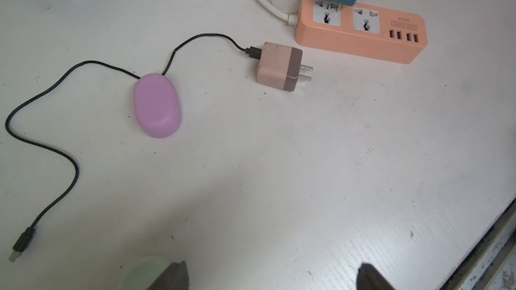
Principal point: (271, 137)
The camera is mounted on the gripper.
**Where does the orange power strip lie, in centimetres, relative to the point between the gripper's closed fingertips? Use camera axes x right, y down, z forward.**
(10.7, -16.0, 18.9)

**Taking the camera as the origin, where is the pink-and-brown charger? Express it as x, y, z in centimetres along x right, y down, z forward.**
(0.8, -7.1, 26.0)

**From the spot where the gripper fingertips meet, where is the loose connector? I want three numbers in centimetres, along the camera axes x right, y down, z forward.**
(-20.3, 3.1, 10.2)

